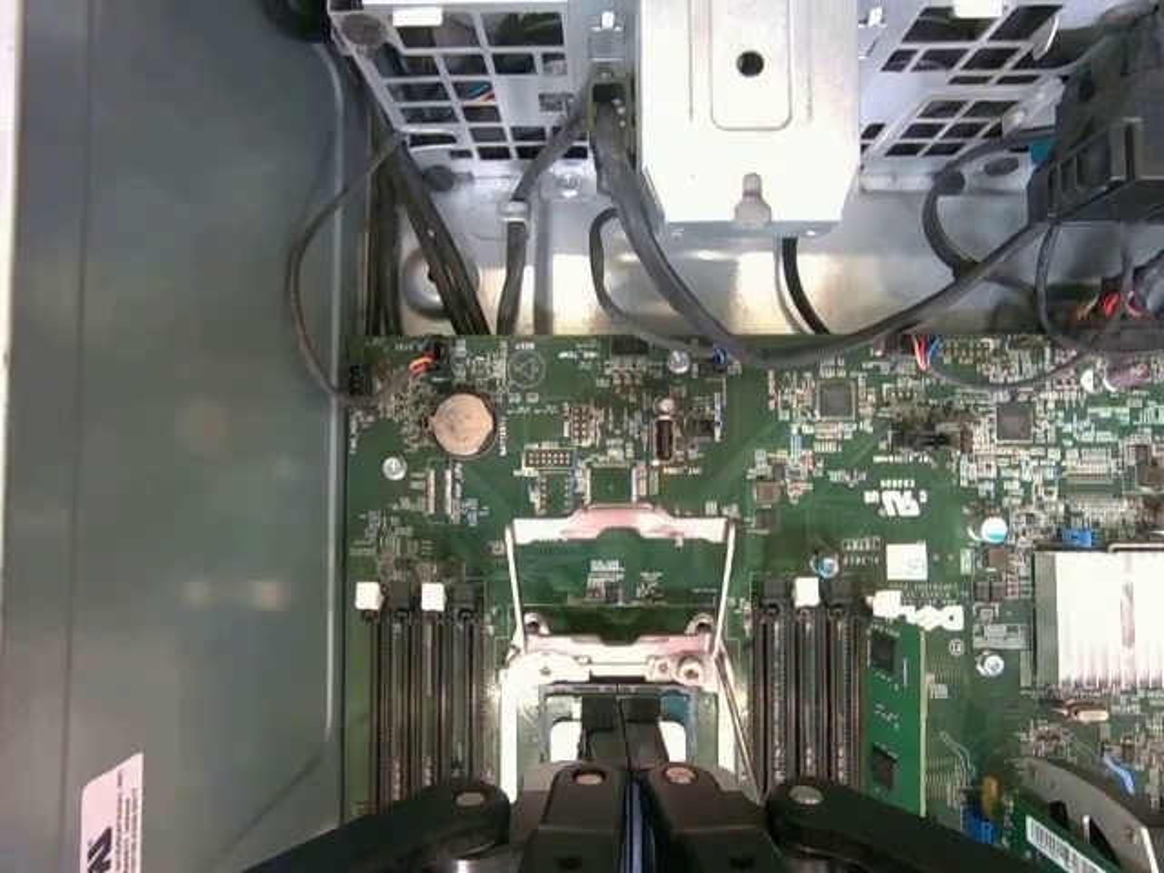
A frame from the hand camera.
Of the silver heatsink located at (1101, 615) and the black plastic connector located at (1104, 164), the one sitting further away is the silver heatsink.
